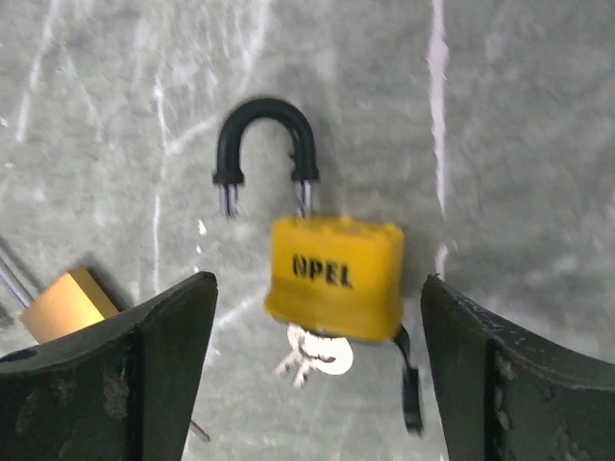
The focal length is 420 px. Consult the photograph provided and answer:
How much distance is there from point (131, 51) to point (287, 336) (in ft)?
0.440

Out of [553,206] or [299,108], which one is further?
[299,108]

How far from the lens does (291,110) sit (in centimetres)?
13.9

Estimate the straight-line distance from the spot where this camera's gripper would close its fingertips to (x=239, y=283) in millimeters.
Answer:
50

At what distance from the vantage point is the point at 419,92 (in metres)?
0.134

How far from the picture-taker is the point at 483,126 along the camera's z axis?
13.0 cm

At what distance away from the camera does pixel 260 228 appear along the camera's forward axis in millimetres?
173

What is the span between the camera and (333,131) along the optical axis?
0.148 metres

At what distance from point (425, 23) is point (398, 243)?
7.0 centimetres

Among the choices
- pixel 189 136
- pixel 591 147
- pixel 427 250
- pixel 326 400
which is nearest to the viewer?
pixel 591 147

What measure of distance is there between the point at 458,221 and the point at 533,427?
0.089 meters

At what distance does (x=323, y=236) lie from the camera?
136 mm

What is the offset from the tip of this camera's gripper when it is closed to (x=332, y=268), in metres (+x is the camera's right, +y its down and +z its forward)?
(0.004, -0.006, -0.013)

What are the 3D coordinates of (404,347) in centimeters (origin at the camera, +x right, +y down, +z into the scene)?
(3.4, 4.1, 14.5)

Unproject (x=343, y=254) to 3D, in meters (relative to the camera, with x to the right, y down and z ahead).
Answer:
(0.012, 0.008, 0.134)

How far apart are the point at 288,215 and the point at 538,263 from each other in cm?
9.3

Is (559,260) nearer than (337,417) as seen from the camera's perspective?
Yes

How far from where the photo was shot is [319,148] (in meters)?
0.153

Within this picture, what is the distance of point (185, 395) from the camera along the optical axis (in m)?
0.123

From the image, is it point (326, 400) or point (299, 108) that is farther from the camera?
point (326, 400)

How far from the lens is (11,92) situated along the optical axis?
0.197 meters

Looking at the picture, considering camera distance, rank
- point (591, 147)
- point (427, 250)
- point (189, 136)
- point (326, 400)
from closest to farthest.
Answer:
point (591, 147)
point (427, 250)
point (189, 136)
point (326, 400)

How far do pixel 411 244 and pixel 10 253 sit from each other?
21.8cm

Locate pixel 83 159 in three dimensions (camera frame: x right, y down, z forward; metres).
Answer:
(-0.102, -0.032, 0.195)

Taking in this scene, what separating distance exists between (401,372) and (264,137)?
0.111 metres

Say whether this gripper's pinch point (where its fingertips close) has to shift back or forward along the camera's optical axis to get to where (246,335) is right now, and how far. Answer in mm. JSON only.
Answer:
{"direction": "forward", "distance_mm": 46}

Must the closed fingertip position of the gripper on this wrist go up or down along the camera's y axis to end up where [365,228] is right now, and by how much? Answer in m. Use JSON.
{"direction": "up", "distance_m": 0.019}
